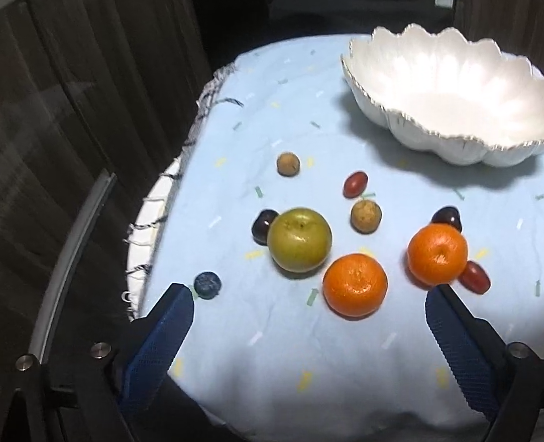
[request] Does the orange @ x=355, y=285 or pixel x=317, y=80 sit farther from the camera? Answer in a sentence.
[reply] Depth comparison of the orange @ x=355, y=285 and pixel x=317, y=80: the farther is pixel x=317, y=80.
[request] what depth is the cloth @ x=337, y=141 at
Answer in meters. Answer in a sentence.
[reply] From the lens, the cloth @ x=337, y=141 is about 0.321 m away.
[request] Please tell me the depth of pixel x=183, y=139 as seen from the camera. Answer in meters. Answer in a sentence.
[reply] From the viewpoint of this photo, pixel x=183, y=139 is 0.687 m away.
